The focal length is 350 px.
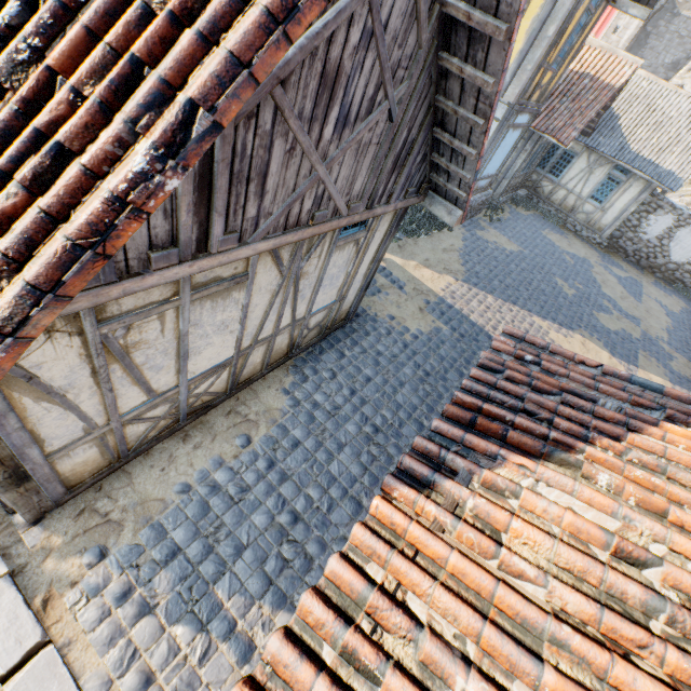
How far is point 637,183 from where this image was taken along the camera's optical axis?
1634 centimetres

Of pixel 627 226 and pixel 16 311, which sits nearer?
pixel 16 311

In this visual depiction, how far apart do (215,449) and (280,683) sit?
12.7 ft

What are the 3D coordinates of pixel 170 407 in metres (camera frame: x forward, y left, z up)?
(4.29, 2.18, -0.77)

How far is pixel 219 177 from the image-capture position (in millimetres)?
2252

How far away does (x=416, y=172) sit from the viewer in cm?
453

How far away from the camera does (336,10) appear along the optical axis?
2096 millimetres

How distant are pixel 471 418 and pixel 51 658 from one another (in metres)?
4.26

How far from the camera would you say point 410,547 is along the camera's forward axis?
1722 mm

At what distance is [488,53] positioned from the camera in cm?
284

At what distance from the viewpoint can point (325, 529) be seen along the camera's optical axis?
4.63 meters

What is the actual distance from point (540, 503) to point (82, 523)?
4.56m

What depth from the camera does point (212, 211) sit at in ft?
7.95

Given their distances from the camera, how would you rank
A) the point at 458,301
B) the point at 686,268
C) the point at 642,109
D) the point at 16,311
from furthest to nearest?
the point at 686,268 → the point at 642,109 → the point at 458,301 → the point at 16,311

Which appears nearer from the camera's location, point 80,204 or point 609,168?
point 80,204

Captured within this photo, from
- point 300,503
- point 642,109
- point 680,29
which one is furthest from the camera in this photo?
point 680,29

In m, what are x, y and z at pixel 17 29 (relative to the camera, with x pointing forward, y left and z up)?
(1.54, 1.46, 1.41)

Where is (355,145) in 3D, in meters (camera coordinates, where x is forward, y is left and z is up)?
(3.18, -0.09, 1.84)

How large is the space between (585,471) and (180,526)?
420 cm

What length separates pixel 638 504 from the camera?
2.00m

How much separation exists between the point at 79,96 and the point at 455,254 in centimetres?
1144

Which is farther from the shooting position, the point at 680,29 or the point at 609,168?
the point at 680,29

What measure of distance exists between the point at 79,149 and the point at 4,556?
4.27m
